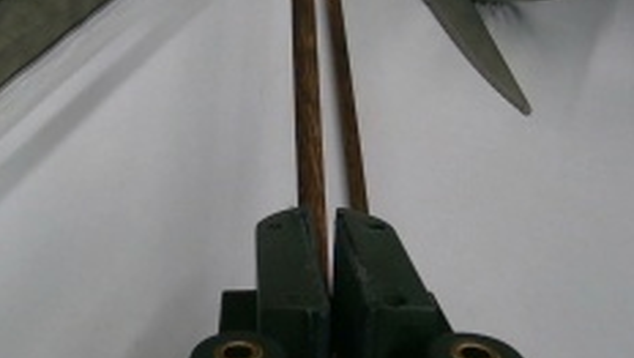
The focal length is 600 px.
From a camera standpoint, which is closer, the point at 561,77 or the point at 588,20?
the point at 561,77

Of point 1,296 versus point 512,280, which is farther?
point 512,280

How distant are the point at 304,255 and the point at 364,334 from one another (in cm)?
1.8

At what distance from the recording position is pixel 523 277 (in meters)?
0.185

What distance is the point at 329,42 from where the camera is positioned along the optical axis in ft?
0.793

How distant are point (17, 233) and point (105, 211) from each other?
0.025 metres

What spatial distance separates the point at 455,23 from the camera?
0.261 m

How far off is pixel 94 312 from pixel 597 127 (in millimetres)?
193

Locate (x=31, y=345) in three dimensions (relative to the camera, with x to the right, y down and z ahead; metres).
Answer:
(-0.073, 0.043, 0.143)

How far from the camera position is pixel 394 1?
0.879 feet

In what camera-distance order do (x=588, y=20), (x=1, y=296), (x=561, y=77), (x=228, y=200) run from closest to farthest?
(x=1, y=296) < (x=228, y=200) < (x=561, y=77) < (x=588, y=20)

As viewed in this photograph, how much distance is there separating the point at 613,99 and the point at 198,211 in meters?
0.173

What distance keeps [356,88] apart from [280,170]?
52 mm

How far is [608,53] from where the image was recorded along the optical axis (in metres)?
0.268

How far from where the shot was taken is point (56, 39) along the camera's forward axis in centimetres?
21.0

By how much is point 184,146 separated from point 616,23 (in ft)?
0.682

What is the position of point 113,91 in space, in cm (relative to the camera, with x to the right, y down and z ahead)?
(-7.1, -3.0, 20.5)

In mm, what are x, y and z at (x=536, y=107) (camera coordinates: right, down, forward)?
(83, -27, 237)

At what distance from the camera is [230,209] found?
18.2 cm

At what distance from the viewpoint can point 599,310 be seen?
0.599 feet

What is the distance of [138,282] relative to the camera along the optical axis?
0.526ft

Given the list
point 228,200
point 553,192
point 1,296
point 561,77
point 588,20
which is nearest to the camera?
point 1,296

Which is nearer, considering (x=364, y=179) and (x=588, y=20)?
(x=364, y=179)
